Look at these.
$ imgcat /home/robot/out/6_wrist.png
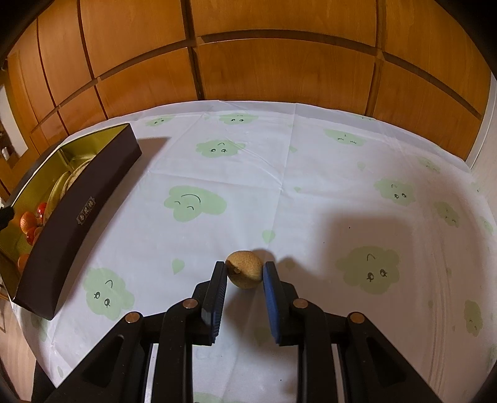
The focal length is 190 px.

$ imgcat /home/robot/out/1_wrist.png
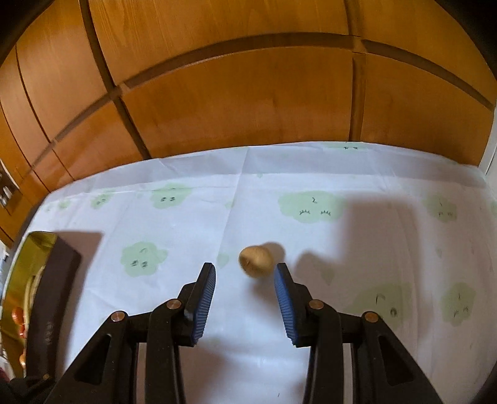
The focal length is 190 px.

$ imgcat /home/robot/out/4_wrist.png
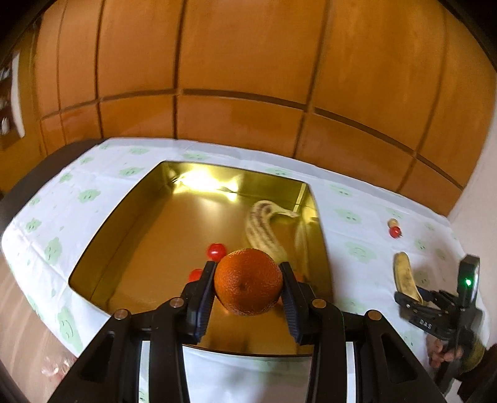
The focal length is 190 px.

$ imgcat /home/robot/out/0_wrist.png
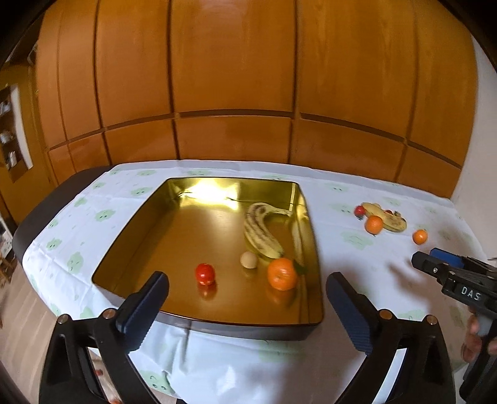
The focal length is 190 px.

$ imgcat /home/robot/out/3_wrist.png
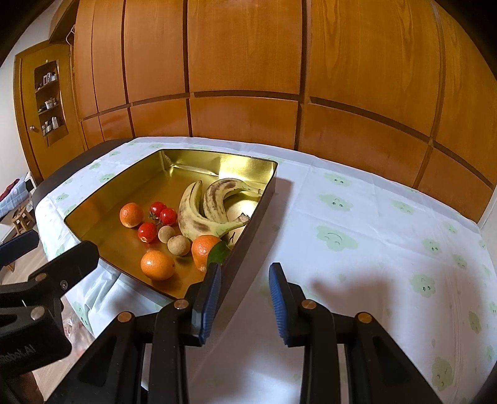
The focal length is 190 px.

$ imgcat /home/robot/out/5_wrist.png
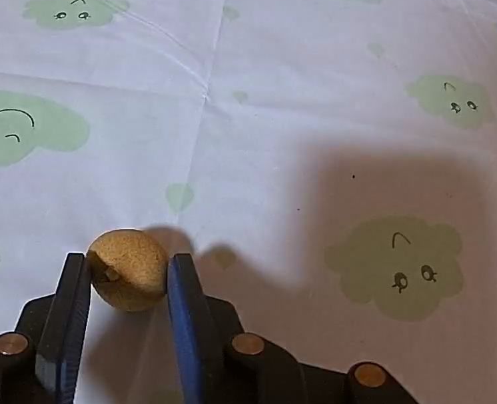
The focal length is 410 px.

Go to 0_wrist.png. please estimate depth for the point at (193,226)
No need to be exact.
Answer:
Approximately 13 in.
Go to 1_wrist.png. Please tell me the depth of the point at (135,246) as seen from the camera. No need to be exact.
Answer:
The depth is 8 in.
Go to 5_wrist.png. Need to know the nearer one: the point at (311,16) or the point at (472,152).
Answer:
The point at (472,152).
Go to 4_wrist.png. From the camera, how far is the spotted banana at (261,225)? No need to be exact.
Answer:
Close to 10 in.
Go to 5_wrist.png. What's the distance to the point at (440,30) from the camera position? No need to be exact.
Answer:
Depth: 10 in.
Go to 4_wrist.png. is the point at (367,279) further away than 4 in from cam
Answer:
Yep
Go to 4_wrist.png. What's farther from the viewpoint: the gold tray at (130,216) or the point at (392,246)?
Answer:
The point at (392,246) sits farther back.
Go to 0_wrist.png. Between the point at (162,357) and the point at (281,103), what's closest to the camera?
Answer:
Looks like the point at (162,357).
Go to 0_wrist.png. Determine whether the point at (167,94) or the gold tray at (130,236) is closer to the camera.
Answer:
The gold tray at (130,236) is in front.
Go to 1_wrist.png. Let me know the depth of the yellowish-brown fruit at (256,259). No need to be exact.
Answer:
6 in, roughly.
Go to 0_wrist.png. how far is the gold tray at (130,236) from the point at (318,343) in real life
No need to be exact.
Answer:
Straight line: 12 in.
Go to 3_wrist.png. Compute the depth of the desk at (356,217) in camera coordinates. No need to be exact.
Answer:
Roughly 12 in.
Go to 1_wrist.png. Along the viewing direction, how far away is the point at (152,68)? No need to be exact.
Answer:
Estimated at 8 in.
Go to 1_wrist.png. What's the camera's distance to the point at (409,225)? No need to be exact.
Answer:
Around 6 in.
